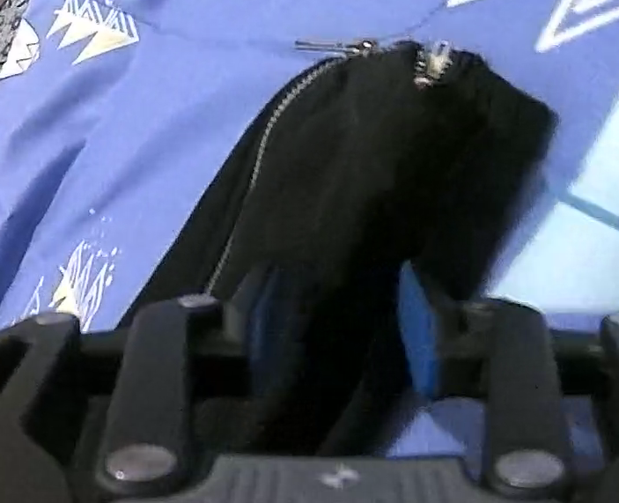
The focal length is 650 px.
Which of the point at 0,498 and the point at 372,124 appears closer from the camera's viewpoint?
the point at 0,498

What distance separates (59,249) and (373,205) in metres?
0.44

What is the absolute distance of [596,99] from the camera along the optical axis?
176mm

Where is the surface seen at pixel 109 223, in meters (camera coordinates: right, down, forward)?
(-0.138, -0.016, 0.443)

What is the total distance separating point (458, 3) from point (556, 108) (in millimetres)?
78

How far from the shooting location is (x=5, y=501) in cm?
5.4

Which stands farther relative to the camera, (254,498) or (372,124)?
(372,124)

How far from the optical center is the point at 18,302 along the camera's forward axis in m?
0.57

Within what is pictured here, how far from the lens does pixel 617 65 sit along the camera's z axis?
175mm

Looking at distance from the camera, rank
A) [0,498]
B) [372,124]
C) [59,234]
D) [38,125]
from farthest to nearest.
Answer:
[38,125], [59,234], [372,124], [0,498]

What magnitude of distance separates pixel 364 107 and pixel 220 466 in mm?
124

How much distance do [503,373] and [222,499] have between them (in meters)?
0.04

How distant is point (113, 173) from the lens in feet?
1.58

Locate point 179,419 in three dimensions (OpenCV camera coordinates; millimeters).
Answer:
(-14, 19, 70)

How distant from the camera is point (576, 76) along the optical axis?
184 mm

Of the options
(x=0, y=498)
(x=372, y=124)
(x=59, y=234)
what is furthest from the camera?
(x=59, y=234)

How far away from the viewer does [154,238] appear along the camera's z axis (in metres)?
0.36

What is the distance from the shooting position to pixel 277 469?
2.44 inches

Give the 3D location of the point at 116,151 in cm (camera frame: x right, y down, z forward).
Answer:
(-15.5, -7.6, 51.1)

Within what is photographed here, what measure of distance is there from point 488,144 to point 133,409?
13.5 cm

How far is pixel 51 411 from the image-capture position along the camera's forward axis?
7.7 centimetres

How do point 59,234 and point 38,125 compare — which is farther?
point 38,125

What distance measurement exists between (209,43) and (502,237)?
0.33m
